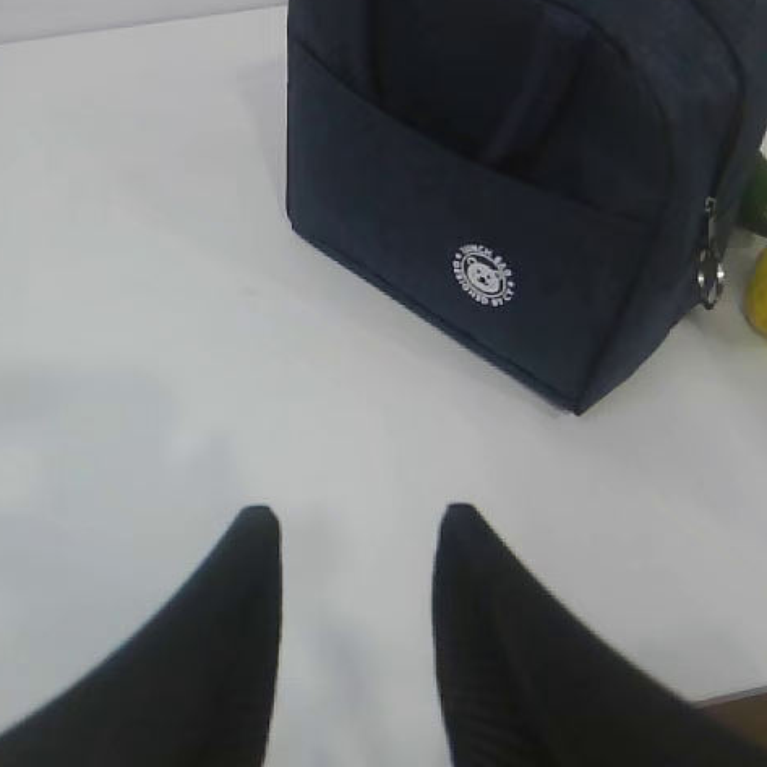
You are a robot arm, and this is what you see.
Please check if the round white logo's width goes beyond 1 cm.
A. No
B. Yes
B
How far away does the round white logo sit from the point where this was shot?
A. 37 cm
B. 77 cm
A
